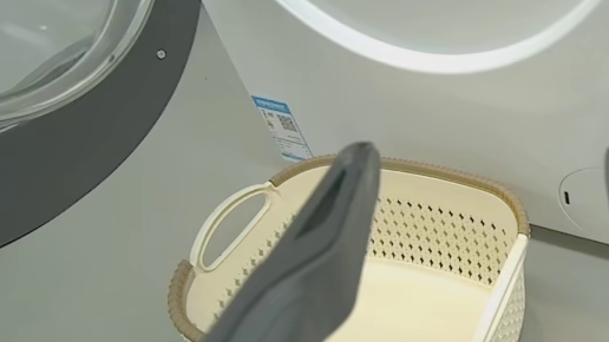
1. So which is further, pixel <588, 65> or pixel <328, 51>? Answer in a sentence.
Pixel <328, 51> is the farther one.
2. What distance separates pixel <424, 228> from the camera? Tell me briefly.
Maybe 545 millimetres.
3. I need the actual distance from pixel <384, 109> to pixel <424, 228>, not the on-screen one. Tell me briefly.
approx 125 millimetres
4. Is distance camera to pixel <384, 109> smaller than 400 millimetres? (yes/no)
no
5. Would you say pixel <456, 196> lies more than 700 millimetres from where the camera is? (yes/no)
no
6. I'm wondering how far pixel <456, 196> is from pixel <436, 277>. Answer in a sentence.
I get 111 millimetres.
7. the depth at pixel <421, 198>? Tell me briefly.
Around 531 millimetres.
8. In this picture, how far from the camera is pixel <436, 277>? Answer in a sentence.
Pixel <436, 277> sits about 575 millimetres away.
